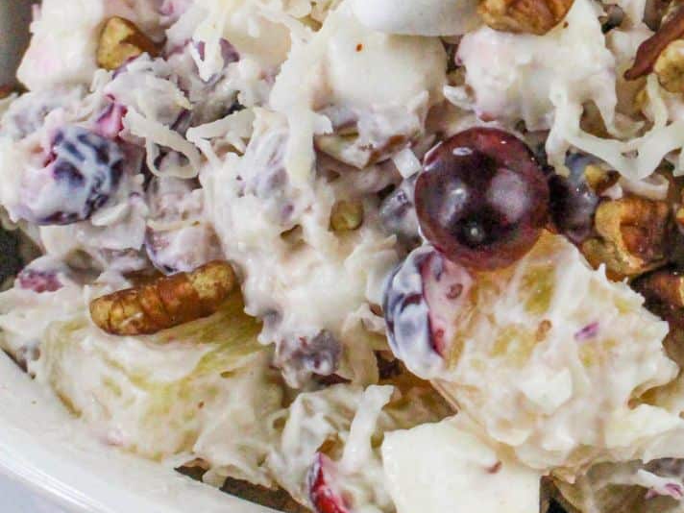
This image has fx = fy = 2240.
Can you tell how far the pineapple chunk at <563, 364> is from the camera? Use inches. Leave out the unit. 8.8
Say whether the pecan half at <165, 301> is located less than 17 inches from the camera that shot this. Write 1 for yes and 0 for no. 1
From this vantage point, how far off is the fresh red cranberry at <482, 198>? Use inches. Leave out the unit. 8.7
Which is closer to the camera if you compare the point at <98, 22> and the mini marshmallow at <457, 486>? mini marshmallow at <457, 486>
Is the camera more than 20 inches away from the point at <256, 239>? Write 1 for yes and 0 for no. 0
